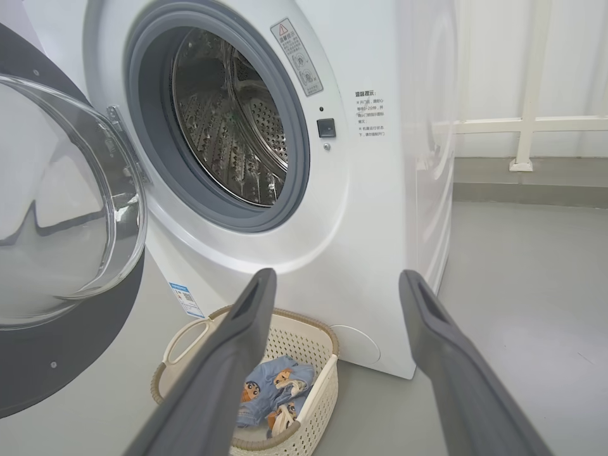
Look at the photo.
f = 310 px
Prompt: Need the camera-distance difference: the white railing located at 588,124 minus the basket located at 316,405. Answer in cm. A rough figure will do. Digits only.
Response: 50

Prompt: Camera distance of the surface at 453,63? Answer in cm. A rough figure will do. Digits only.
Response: 56

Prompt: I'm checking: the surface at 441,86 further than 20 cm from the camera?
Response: Yes.

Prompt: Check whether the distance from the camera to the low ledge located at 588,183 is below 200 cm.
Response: Yes.

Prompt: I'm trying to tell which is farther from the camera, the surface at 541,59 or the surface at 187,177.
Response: surface at 541,59

